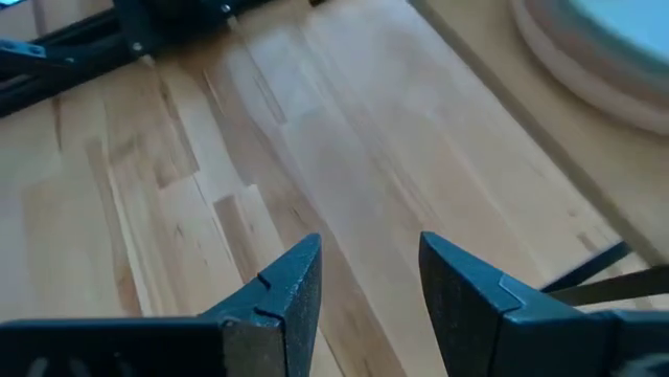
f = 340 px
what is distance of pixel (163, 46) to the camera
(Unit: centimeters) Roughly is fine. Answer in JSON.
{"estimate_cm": 38}
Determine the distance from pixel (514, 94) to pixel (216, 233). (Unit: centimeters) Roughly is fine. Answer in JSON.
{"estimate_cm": 26}
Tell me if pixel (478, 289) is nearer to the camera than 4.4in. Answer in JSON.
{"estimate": true}
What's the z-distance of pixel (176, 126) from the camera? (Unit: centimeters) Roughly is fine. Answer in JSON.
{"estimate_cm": 36}
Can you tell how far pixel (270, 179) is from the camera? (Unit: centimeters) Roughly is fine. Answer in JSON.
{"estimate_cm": 33}
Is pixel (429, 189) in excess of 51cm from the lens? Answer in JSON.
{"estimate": false}
